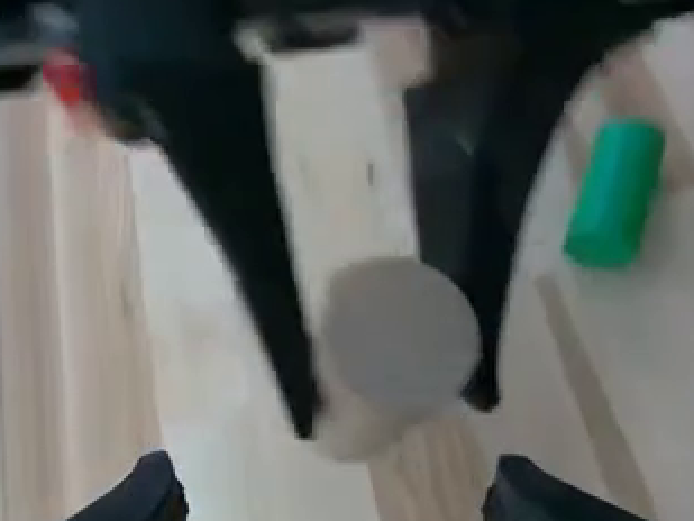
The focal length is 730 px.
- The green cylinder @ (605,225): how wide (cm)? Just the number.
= 2.9
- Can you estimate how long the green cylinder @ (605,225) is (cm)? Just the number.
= 6.4
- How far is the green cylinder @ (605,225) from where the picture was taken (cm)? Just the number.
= 29.8
